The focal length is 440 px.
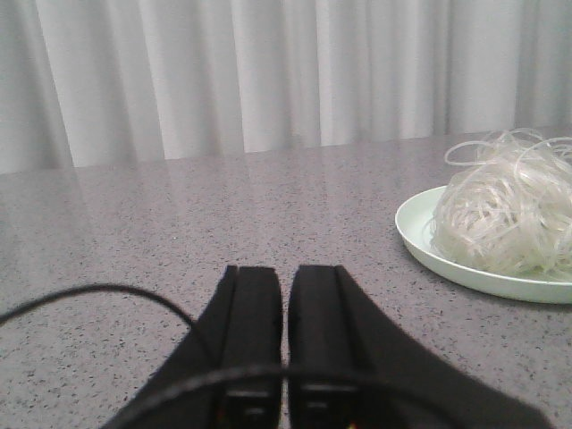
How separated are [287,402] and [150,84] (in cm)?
61.9

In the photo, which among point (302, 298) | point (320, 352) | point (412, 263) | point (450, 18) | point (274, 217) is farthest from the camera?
point (450, 18)

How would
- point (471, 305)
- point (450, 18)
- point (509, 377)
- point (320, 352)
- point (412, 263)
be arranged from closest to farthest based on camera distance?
point (320, 352) → point (509, 377) → point (471, 305) → point (412, 263) → point (450, 18)

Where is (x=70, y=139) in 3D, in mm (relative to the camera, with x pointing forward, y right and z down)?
(728, -357, -90)

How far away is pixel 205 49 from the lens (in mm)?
703

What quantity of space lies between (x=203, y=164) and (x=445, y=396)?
0.639 m

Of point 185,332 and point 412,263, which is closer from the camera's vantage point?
point 185,332

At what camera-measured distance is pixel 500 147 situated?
31.7cm

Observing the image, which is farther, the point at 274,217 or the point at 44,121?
the point at 44,121

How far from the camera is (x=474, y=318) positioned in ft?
0.862

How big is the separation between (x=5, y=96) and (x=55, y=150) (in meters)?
0.113

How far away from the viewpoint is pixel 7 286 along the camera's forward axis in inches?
14.32

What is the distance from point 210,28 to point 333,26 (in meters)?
0.193

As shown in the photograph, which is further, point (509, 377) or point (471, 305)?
point (471, 305)

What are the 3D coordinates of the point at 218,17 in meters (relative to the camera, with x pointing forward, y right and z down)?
(0.680, -0.105, -0.274)

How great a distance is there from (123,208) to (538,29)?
0.646 meters

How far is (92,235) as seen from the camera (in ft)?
1.479

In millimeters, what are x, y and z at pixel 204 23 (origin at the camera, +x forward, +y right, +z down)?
(689, -129, -267)

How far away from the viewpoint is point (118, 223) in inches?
18.65

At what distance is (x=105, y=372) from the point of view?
0.824ft

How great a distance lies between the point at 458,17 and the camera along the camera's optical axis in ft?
2.173

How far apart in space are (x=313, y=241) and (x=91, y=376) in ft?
0.650

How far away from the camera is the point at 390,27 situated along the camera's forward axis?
66.9cm
